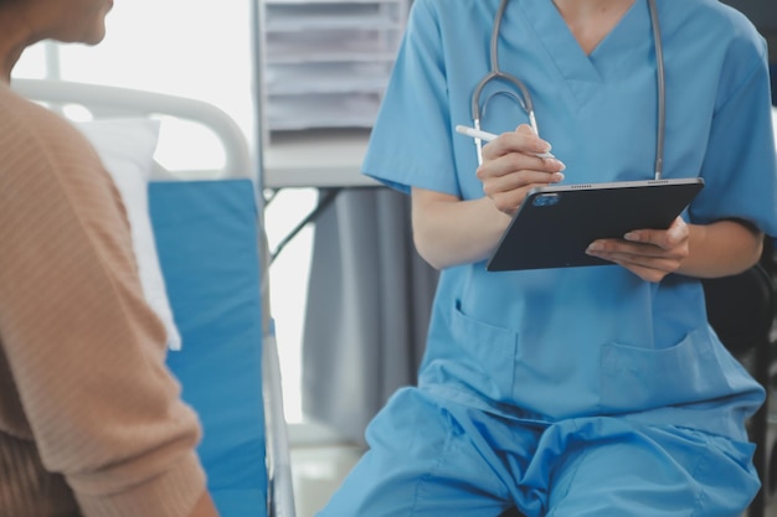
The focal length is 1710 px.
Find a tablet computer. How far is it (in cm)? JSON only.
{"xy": [586, 220], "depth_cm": 224.1}
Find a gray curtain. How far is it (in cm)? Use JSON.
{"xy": [363, 309], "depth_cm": 388.8}
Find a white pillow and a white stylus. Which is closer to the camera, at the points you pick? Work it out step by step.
White pillow: pixel (132, 186), depth ~ 280.9 cm
White stylus: pixel (489, 136), depth ~ 231.4 cm
Comparison: 231.4 < 280.9
Answer: white stylus
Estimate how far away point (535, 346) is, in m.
2.430
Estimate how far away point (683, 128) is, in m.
2.442
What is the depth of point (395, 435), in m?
2.413
